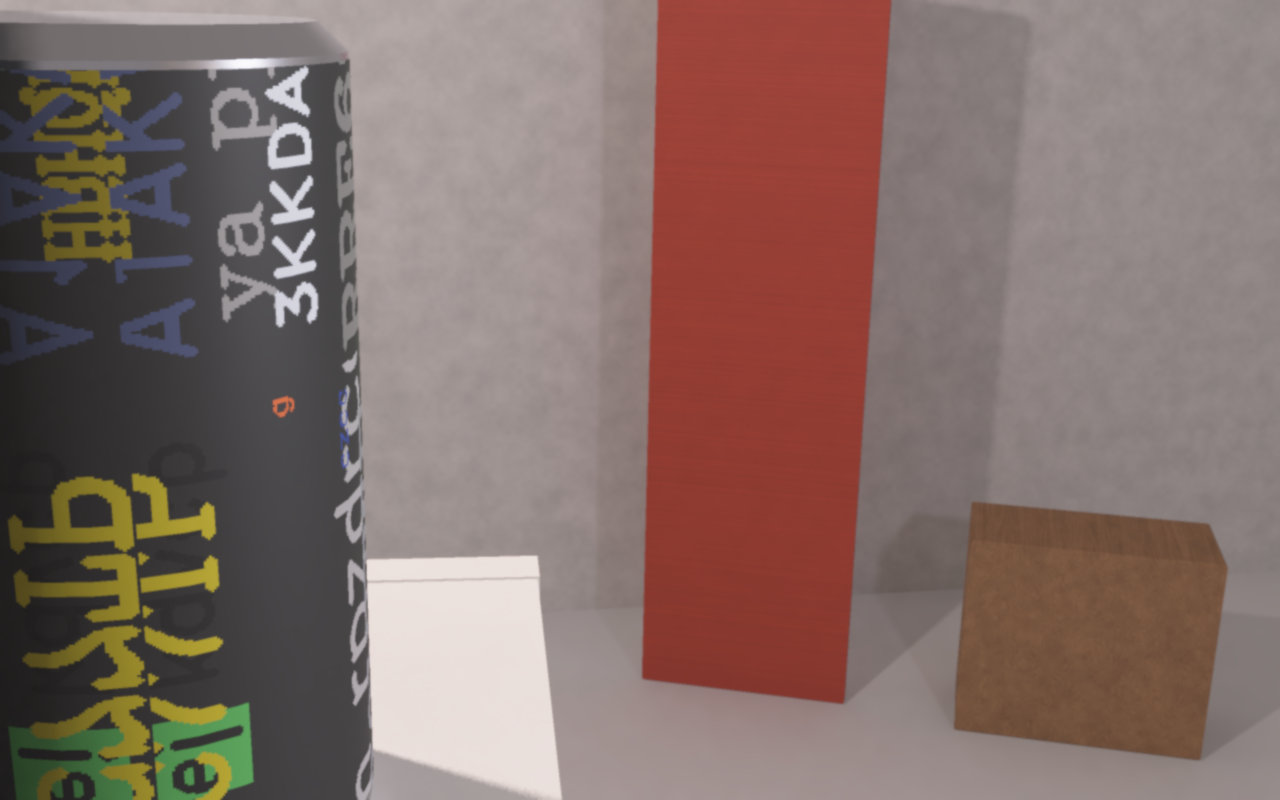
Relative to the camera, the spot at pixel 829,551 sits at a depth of 2.9 meters.
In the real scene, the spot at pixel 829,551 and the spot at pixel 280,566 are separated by 2.8 meters, point to point.
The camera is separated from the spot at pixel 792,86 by 2.7 meters.
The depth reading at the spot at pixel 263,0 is 2.9 meters.
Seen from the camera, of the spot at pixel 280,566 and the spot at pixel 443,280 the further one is the spot at pixel 443,280.
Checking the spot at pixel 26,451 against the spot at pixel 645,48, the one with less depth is the spot at pixel 26,451.
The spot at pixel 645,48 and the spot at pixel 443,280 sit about 0.7 meters from each other.
